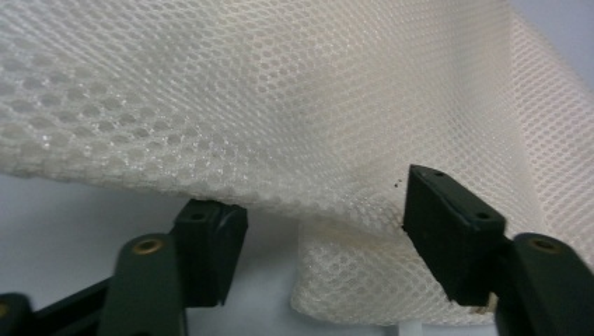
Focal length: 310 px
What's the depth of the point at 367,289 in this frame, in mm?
97mm

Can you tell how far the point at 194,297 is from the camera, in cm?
6.9cm

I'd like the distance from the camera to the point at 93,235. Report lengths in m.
0.109m

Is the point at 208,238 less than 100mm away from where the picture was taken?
Yep

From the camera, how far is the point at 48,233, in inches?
4.1in

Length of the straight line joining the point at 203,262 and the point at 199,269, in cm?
0.2cm

